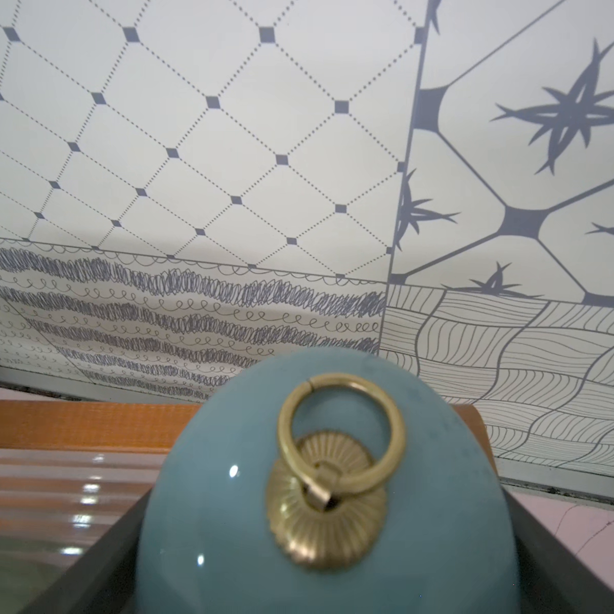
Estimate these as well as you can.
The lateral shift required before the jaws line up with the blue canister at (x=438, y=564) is 0.8 inches right.
